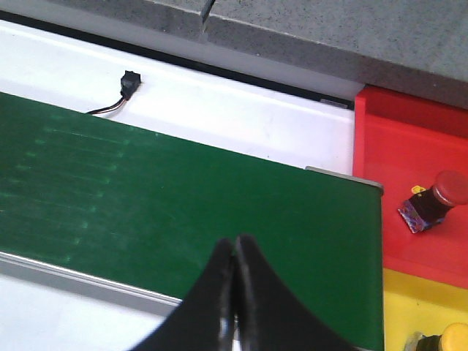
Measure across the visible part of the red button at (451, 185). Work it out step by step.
True size ≈ 3.6 cm
Opposite edges: (451, 170), (451, 205)
Apparent size = 205 - 170 = 35 px
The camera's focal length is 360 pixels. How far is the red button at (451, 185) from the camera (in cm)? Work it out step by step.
Distance = focal length × true size / apparent size = 360 × 3.6 / 35 = 37.0 cm
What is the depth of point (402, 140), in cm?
48.3
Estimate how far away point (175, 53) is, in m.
0.51
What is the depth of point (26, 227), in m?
0.28
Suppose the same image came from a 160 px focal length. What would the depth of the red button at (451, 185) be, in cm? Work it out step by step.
Distance = focal length × true size / apparent size = 160 × 3.6 / 35 = 16.5 cm
